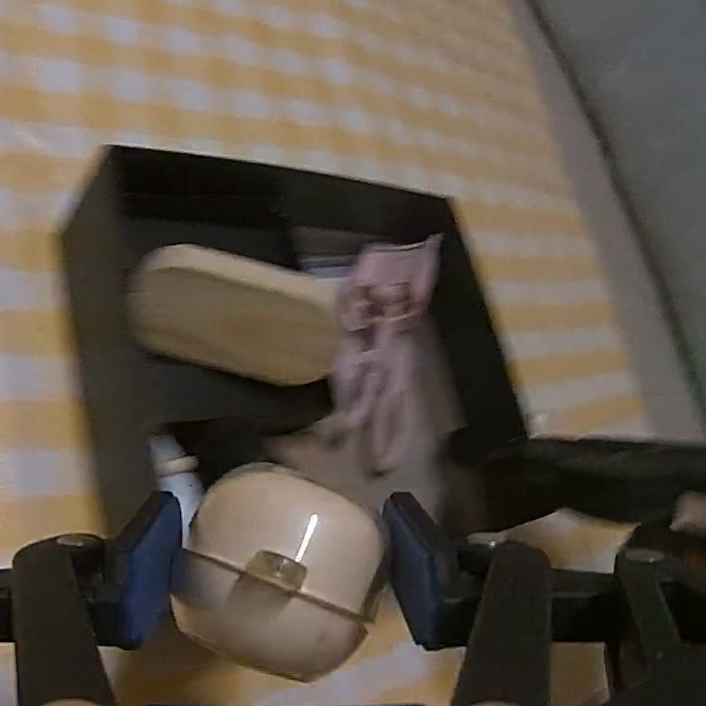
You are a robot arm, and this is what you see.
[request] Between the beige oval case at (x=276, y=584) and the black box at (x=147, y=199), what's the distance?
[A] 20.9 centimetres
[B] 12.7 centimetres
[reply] A
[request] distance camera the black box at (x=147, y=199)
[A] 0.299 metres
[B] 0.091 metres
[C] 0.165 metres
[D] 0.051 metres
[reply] A
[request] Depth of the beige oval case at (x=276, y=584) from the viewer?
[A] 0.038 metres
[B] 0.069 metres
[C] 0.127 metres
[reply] C
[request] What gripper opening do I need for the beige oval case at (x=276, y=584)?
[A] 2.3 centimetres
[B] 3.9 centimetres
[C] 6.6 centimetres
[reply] B
